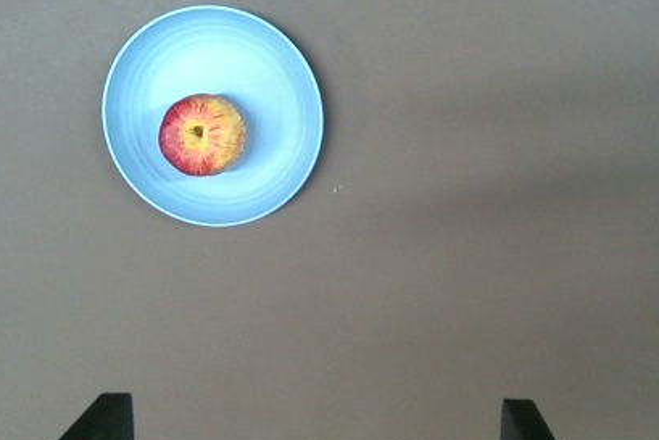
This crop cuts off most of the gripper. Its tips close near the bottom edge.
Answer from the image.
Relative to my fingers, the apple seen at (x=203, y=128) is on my left.
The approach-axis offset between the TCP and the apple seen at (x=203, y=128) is 36.7cm.
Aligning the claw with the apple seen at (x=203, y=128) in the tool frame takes 11.9cm left and 8.9cm up.
